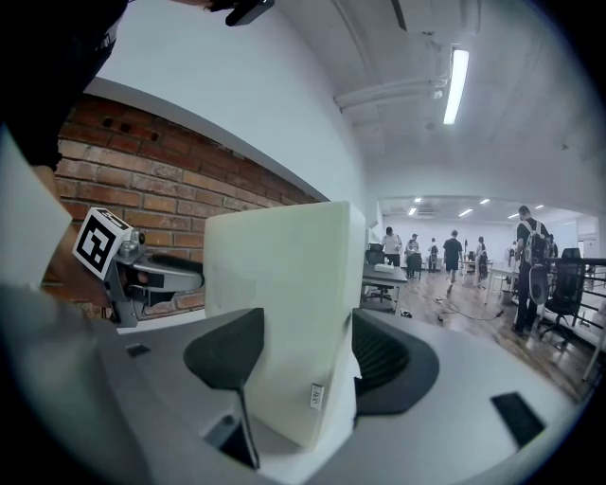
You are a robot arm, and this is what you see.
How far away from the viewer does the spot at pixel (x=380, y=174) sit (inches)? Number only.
103.8
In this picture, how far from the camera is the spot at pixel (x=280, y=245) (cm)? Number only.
9.7
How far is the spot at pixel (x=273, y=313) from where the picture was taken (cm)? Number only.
9.7
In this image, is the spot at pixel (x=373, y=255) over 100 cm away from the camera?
Yes.
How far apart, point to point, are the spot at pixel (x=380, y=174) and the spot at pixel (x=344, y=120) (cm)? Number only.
151.5
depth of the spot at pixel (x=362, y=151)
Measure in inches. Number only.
98.3
